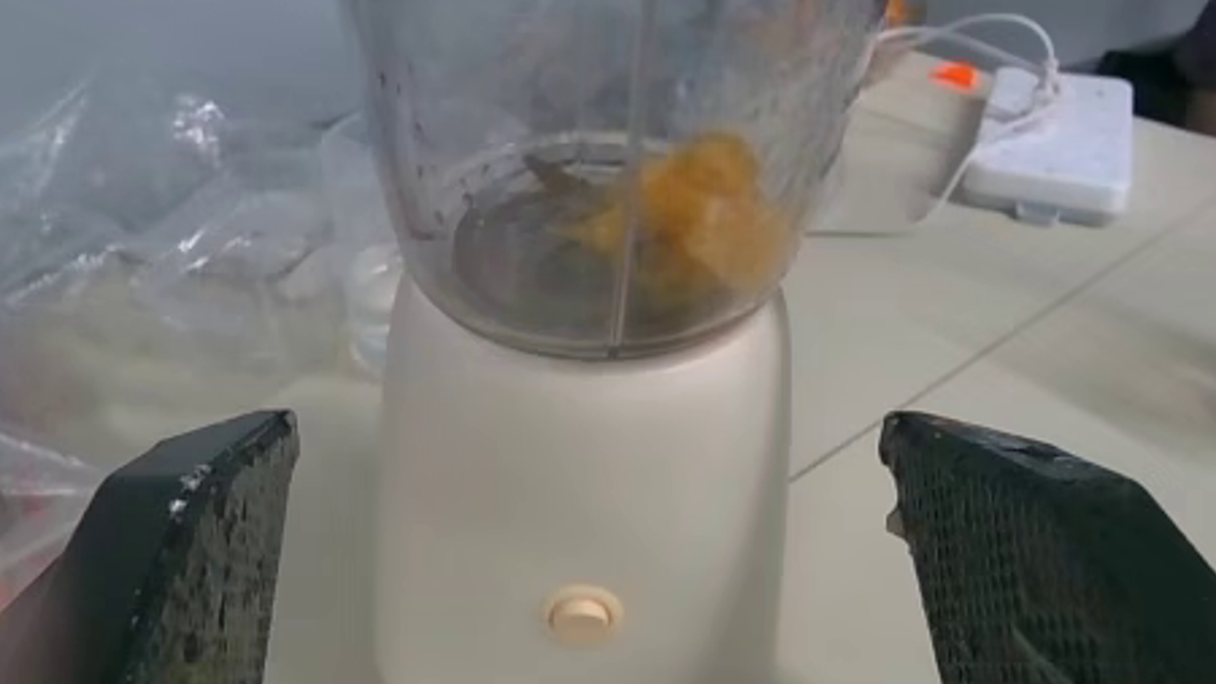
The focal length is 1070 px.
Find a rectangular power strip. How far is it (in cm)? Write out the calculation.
Position in the image: (1055, 168)
Opposite edges: (976, 140), (1129, 156)
Size in the image = sqrt((1129 - 976)^2 + (156 - 140)^2) = 154 px
Real size ≈ 8.8 cm
Depth = focal length * real size / size in the image = 1070 * 8.8 / 154 = 61.1 cm
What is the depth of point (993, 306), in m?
0.54
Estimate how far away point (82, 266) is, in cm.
49.2
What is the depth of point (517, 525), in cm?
27.7
